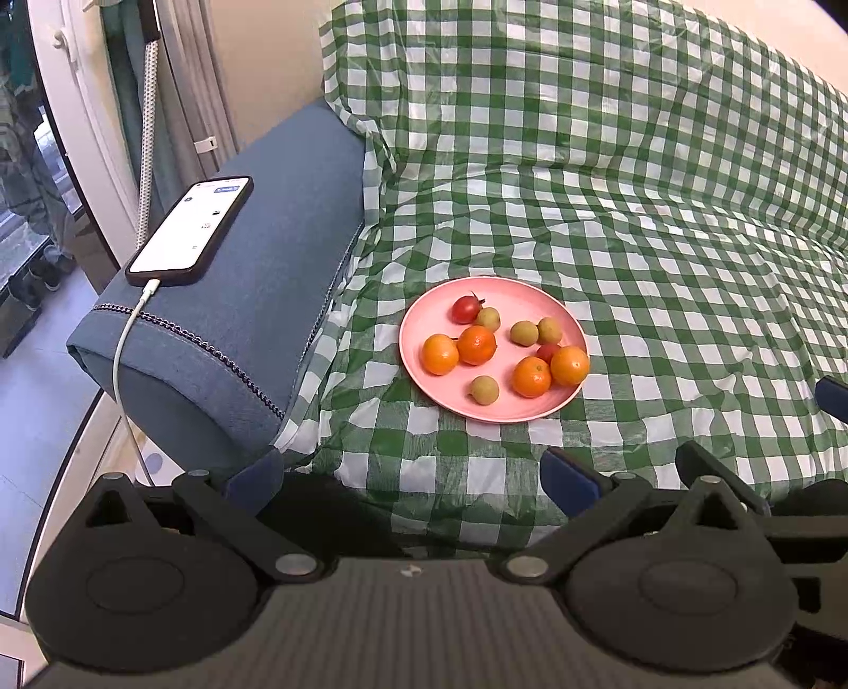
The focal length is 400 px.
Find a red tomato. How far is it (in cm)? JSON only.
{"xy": [466, 307], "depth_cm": 43.1}
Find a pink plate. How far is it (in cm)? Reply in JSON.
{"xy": [517, 300], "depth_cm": 45.9}
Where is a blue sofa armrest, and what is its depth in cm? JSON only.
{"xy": [207, 386], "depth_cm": 24.9}
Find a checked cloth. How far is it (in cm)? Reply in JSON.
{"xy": [637, 161], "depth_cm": 62.8}
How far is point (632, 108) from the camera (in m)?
0.56
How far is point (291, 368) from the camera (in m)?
0.34
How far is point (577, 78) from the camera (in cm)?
54.8
